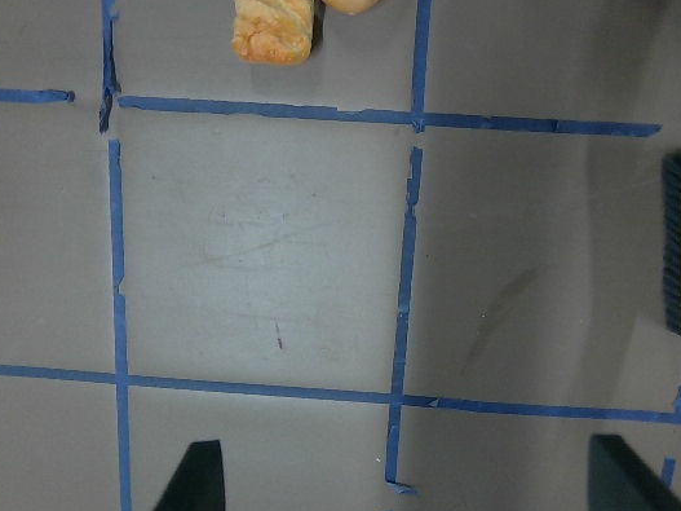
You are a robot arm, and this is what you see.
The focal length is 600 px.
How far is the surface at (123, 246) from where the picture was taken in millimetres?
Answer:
503 millimeters
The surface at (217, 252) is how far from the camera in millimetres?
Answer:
498 millimeters
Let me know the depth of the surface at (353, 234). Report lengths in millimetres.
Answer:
486 millimeters
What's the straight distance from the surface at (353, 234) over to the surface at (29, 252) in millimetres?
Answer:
273 millimeters
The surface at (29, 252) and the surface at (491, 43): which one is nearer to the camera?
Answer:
the surface at (491, 43)
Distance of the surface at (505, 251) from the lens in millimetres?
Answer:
480 millimeters
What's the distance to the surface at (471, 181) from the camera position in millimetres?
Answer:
468 millimeters
